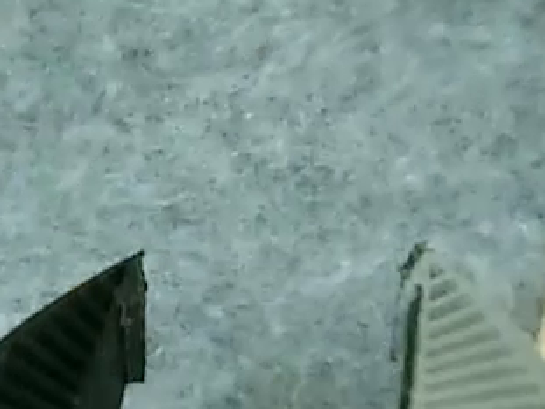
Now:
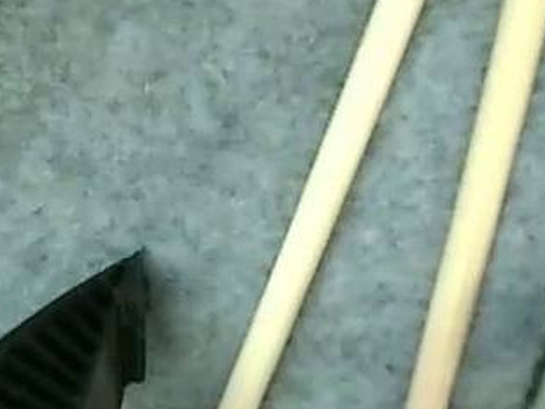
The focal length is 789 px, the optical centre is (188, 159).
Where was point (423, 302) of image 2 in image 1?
out of view
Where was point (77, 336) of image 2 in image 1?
on the gripper
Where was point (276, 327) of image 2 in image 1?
out of view
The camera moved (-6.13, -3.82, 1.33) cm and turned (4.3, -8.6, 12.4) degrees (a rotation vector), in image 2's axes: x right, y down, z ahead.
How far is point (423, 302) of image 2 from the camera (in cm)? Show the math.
In image 1: out of view, so can't triangulate
Depth by eye ≈ 11.2 cm
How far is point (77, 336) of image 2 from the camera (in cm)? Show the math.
In image 1: it moves with the camera, so can't triangulate
Depth by eye ≈ 10.6 cm
